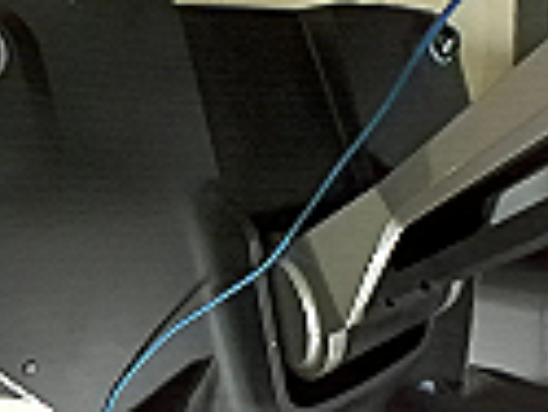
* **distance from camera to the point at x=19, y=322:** 0.29 meters
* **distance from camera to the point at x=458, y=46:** 0.54 meters
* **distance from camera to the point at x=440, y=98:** 0.55 meters
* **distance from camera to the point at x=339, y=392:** 0.37 meters
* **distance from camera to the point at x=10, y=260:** 0.29 meters
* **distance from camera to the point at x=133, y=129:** 0.34 meters
